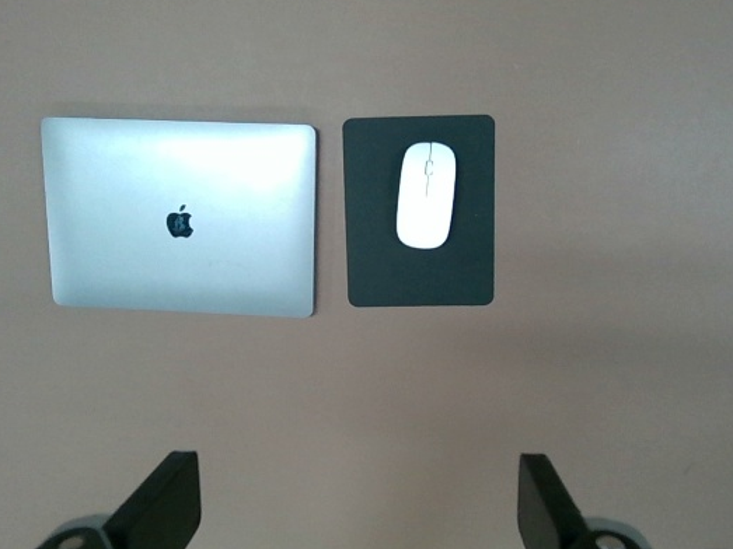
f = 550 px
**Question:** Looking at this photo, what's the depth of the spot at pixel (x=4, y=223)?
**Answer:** I'd say 637 millimeters.

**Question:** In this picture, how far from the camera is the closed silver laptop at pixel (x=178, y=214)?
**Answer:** The camera is 613 millimeters from the closed silver laptop at pixel (x=178, y=214).

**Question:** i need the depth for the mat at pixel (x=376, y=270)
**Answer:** 612 millimeters or so.

